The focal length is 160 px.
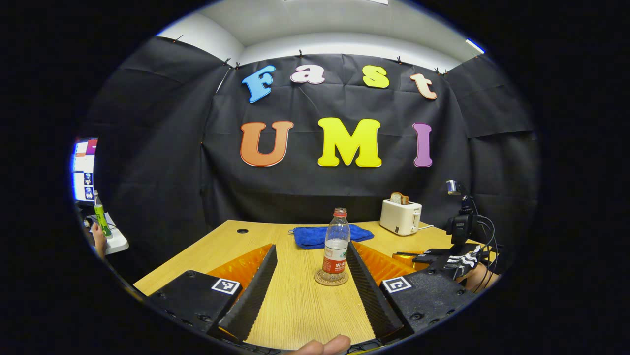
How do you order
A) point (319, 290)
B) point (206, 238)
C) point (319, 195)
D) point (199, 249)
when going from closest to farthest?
point (319, 290) → point (199, 249) → point (206, 238) → point (319, 195)

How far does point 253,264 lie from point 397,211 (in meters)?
0.635

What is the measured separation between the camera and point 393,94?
0.770 metres

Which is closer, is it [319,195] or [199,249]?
[199,249]

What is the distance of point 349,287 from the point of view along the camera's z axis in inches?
11.02

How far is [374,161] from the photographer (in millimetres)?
755

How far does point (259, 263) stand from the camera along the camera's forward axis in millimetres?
107

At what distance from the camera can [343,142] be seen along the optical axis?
751 millimetres

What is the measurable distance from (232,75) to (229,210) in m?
1.081

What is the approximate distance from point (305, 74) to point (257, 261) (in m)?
1.071

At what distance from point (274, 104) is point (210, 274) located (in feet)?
3.050

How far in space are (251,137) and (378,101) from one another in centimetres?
76.5

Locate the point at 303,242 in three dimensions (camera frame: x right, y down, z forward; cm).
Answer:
(-3.4, 24.0, 50.2)

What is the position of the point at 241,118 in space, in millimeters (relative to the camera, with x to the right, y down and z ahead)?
(-420, -413, 790)

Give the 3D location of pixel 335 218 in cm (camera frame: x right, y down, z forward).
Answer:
(4.7, 9.1, 32.0)

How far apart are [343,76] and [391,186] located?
811mm

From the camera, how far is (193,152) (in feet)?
2.206

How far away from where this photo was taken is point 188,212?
62.6 cm

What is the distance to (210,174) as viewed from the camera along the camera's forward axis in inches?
30.06

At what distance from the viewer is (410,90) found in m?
0.762

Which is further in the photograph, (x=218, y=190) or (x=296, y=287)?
(x=218, y=190)

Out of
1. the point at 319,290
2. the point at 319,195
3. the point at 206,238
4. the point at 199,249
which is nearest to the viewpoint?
the point at 319,290

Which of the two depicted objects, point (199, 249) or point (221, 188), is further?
point (221, 188)
